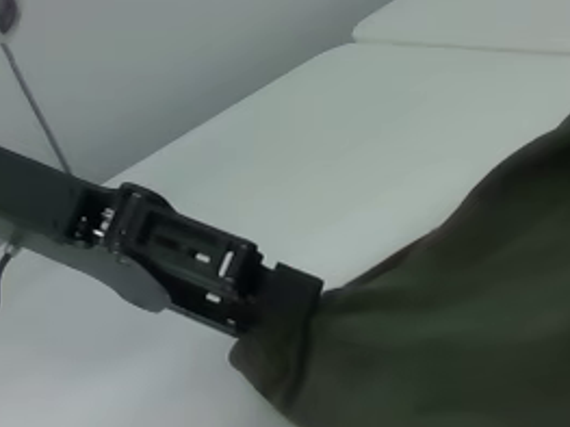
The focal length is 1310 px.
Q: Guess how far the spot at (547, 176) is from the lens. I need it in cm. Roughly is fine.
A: Approx. 58 cm.
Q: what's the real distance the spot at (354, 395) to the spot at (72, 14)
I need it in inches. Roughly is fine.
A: Approx. 18 in.
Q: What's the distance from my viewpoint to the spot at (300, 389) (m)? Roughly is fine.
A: Approx. 0.52 m.
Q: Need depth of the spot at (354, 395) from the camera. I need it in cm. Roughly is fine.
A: Approx. 50 cm.
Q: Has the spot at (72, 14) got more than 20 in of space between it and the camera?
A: Yep.
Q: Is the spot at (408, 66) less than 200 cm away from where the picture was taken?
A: Yep.
